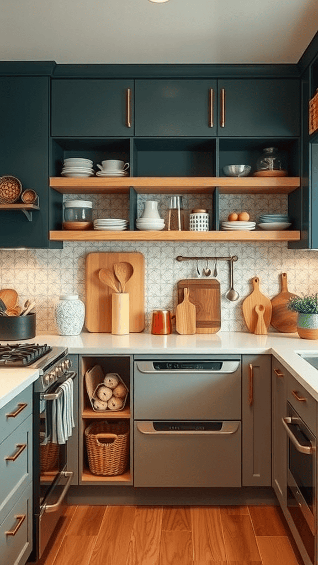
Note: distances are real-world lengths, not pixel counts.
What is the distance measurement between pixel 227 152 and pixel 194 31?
0.95 m

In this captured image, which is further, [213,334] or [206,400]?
[213,334]

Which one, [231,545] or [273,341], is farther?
[273,341]

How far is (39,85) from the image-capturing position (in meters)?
3.24

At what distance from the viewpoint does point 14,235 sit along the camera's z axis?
328 centimetres

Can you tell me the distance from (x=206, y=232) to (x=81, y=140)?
94cm

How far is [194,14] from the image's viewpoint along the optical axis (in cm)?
256

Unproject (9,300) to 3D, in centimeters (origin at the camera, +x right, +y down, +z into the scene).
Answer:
(-98, 12, 357)

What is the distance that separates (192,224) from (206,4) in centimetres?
125

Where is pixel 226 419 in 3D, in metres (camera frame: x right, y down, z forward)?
(0.37, 0.75, 2.97)

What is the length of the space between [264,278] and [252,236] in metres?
0.44

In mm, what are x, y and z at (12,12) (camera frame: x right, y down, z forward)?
(-689, -1267, 2557)

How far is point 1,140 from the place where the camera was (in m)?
3.26

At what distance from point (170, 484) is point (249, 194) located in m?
1.87

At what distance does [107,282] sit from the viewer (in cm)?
354

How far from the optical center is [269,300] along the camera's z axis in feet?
11.7

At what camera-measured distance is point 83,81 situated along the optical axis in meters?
3.26

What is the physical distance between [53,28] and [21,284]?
162cm

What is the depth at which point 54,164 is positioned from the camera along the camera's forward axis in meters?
3.37

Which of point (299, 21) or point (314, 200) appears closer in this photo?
point (299, 21)

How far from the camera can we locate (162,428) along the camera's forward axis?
2.99 meters
